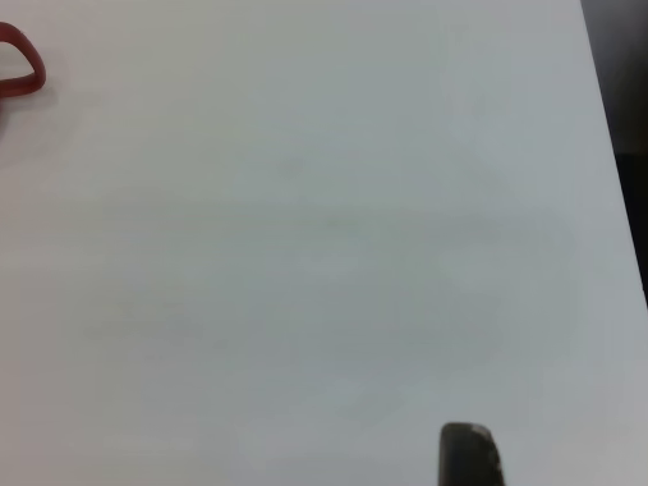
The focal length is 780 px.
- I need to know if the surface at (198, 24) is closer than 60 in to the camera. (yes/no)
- Yes
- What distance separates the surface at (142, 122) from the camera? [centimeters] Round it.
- From where the picture was taken, the surface at (142, 122) is about 57 cm away.
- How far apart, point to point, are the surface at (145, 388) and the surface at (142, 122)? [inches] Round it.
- The estimated distance from the surface at (142, 122) to the surface at (145, 388) is 8 in.
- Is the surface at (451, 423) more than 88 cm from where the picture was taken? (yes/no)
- No
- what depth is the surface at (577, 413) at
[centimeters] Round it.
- The camera sees the surface at (577, 413) at a depth of 47 cm.
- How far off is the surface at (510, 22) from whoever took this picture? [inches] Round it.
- From the viewpoint of this photo, the surface at (510, 22) is 25 in away.
